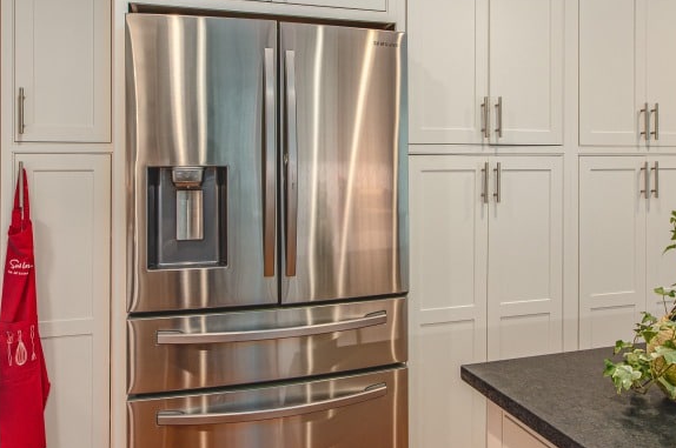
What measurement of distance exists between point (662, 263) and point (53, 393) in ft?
8.39

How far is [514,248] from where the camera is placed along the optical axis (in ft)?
8.54

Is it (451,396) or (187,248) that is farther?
(451,396)

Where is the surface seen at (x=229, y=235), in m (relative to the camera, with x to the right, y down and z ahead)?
(-0.34, 0.03, 2.09)

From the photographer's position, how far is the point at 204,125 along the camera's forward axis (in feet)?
6.74

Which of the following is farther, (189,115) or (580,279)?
(580,279)

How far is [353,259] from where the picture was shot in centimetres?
222

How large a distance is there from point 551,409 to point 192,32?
154 cm

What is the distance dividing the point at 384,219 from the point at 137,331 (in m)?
0.87

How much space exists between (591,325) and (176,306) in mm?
1745

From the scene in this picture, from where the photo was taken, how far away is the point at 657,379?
3.37 feet

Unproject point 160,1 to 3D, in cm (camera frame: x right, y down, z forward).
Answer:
(-58, -73, 215)

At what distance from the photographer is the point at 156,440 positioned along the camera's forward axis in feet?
6.84

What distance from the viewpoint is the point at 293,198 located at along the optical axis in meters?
2.12

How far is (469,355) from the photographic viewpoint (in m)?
2.57

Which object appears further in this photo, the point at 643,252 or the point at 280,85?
the point at 643,252

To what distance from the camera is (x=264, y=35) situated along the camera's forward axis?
6.84 ft

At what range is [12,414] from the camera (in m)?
2.28

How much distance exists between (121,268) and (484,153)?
141cm

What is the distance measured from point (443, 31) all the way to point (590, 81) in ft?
2.36

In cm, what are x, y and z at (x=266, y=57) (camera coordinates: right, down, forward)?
(-22, -54, 208)
